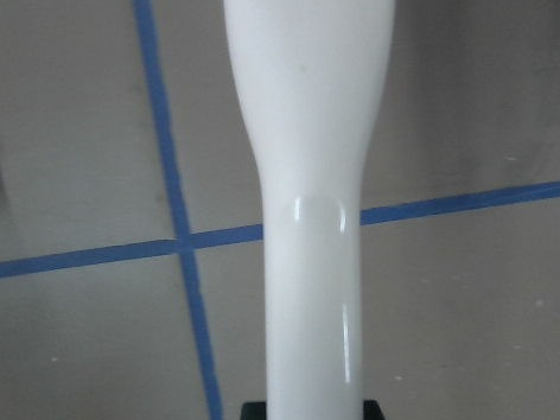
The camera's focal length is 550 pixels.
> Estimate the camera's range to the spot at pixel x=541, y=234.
13.1 inches
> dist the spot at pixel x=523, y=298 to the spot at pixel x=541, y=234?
1.7 inches
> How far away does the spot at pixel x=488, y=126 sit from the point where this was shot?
12.4 inches
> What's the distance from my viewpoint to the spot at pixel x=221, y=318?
13.4 inches
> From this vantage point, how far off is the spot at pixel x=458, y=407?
14.4 inches
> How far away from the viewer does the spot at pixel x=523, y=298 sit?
13.6 inches
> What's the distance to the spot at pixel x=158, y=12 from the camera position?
11.5 inches
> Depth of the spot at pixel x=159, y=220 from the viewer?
12.7 inches
